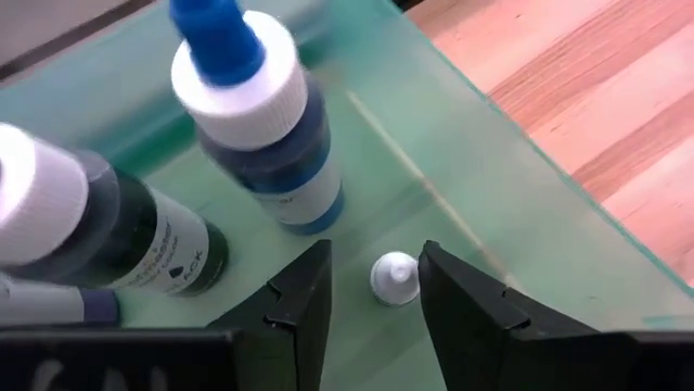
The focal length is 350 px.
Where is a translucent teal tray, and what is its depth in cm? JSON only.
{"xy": [453, 183], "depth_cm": 16.4}
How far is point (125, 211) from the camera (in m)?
0.092
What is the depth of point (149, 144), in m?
0.170
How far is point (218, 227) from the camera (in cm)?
16.3
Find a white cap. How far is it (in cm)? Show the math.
Pixel: (45, 185)
Edge pixels: (43, 142), (43, 255)
Apparent size = 255 - 142 = 113 px
Physical size ≈ 2.5 cm
Distance from the camera = focal length × physical size / apparent size = 350 × 2.5 / 113 = 7.7 cm
